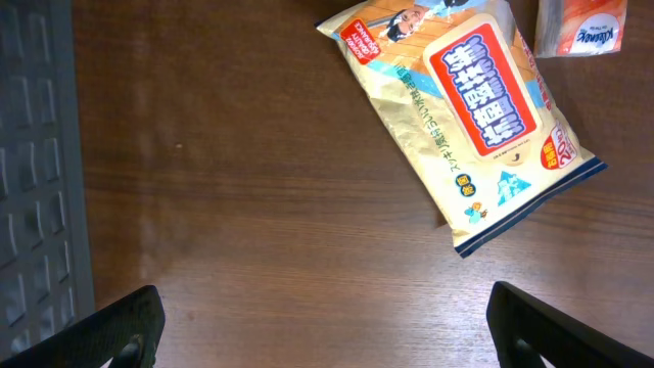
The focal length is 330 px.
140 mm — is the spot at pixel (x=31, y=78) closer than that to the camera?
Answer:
no
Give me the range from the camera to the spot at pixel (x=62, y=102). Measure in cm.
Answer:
Close to 24.4 cm.
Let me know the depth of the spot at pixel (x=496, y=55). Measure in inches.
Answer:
About 8.8 in from the camera.
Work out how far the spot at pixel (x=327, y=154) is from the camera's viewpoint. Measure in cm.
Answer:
27.7 cm.
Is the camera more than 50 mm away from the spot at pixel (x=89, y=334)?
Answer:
yes
